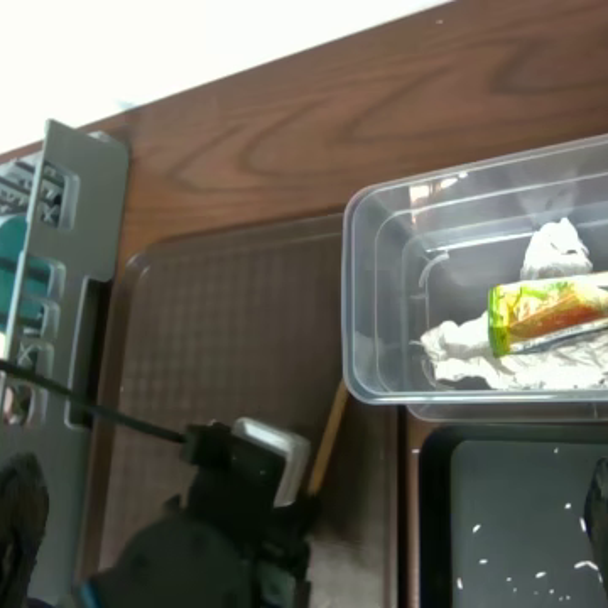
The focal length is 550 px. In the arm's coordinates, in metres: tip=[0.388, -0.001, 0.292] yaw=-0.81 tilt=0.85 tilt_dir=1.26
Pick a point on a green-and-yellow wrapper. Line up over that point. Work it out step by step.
Green-and-yellow wrapper: pixel (544, 311)
Going straight down, the gripper lands at: (535, 478)
Offset right in the picture ~ 0.020 m
Offset up in the picture ~ 0.097 m
Picture right, in the arm's axes = (cos(yaw), sin(yaw)) = (cos(-0.81), sin(-0.81)) = (0.689, -0.724)
Picture up, in the arm's axes = (-sin(yaw), cos(yaw)) = (0.724, 0.689)
Move = offset right * picture right + offset up * picture up = 0.020 * (0.689, -0.724) + 0.097 * (0.724, 0.689) = (0.084, 0.052) m
Target = tip + move = (0.388, -0.001) + (0.084, 0.052) = (0.472, 0.051) m
Length of the move = sqrt(0.084**2 + 0.052**2) = 0.099 m
Lined up before moving (within 0.02 m)? 0.099 >= 0.02, so no
